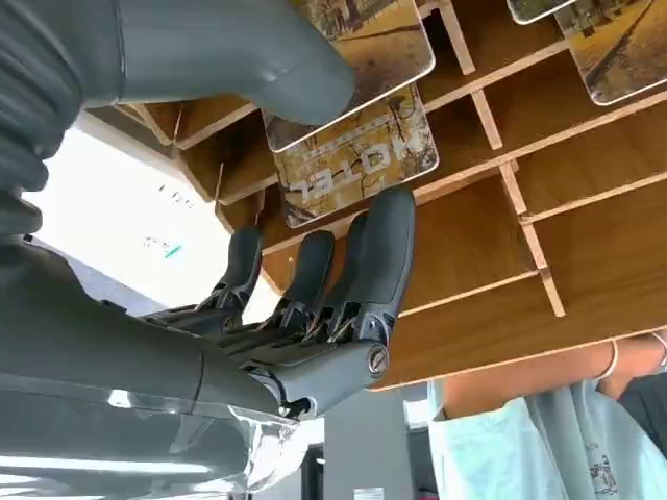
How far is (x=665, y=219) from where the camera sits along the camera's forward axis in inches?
7.03

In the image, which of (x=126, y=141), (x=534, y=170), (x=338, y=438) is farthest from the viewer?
(x=338, y=438)

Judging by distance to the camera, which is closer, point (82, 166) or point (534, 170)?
point (534, 170)

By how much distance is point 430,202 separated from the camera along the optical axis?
0.688ft

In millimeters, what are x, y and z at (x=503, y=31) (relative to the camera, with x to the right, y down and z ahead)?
(52, -66, 135)

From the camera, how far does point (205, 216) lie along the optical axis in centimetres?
27.6

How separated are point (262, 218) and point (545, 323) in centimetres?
12.6

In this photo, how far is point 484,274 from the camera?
177 millimetres

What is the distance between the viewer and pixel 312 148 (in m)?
0.151

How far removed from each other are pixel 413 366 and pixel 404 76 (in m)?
0.132

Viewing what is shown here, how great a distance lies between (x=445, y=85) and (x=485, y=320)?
0.106m

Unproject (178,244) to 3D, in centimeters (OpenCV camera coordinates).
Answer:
(-10.3, -0.4, 30.2)

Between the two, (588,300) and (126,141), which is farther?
(126,141)

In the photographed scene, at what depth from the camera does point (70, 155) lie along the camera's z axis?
0.792ft

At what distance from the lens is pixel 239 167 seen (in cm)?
17.7

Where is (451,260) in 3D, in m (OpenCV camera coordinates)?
(0.050, 0.005, 0.188)

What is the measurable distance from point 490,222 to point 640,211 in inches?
2.50

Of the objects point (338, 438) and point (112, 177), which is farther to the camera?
point (338, 438)

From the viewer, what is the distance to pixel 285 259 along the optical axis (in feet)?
0.665

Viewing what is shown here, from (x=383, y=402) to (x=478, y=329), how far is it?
3.204ft

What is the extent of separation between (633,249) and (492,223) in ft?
0.188

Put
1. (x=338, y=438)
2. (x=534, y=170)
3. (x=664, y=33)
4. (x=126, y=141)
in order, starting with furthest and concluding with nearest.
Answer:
1. (x=338, y=438)
2. (x=126, y=141)
3. (x=534, y=170)
4. (x=664, y=33)

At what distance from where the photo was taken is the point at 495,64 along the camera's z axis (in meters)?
0.130
